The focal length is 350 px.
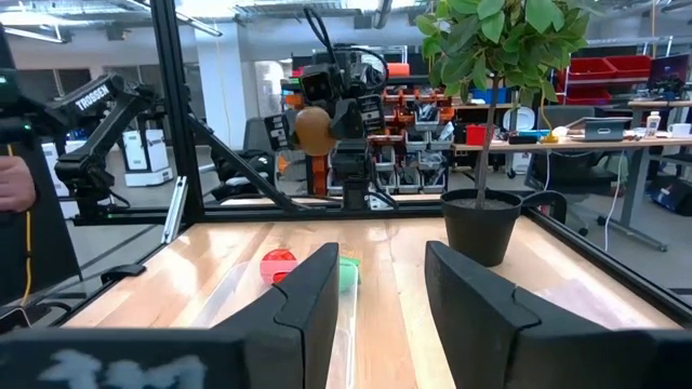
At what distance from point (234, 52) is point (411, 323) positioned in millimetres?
5246

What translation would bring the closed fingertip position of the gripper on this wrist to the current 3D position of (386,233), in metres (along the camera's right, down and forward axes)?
(0.064, 0.055, 0.563)

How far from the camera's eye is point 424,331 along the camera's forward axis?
39.0 centimetres

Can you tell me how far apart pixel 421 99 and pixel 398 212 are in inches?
62.76

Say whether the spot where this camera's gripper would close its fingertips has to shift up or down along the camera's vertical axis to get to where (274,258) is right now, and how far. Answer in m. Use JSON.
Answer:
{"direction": "down", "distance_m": 0.071}

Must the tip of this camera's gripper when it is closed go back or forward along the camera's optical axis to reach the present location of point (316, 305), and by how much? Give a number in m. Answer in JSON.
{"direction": "back", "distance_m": 0.043}

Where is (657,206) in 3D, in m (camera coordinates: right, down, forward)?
(2.808, 0.103, 3.127)

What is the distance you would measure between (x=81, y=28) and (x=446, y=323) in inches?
239.39

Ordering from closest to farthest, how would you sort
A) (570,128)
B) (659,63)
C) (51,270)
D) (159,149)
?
1. (51,270)
2. (570,128)
3. (659,63)
4. (159,149)

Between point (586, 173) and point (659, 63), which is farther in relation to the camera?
point (659, 63)

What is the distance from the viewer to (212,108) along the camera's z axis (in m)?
5.02

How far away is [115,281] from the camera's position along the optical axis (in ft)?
1.74

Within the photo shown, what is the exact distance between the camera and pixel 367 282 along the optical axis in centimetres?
50.0

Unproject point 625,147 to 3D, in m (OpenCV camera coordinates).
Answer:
(1.737, -0.301, 2.160)

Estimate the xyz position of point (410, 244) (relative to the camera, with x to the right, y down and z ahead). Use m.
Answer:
(0.111, 0.087, 0.618)

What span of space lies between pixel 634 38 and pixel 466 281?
5.71 m

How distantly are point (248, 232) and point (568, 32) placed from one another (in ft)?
1.97

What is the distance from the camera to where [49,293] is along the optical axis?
6.769 feet

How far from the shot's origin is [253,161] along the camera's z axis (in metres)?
2.13

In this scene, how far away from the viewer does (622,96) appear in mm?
3644

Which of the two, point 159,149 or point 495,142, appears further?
point 159,149

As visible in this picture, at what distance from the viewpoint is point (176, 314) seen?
438 mm

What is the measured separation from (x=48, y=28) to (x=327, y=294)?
625.3cm

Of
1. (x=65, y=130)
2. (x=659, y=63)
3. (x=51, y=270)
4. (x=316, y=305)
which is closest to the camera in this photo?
(x=316, y=305)

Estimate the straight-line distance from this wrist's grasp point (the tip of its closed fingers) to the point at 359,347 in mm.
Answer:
296

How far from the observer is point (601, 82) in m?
3.74

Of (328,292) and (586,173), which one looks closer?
(328,292)
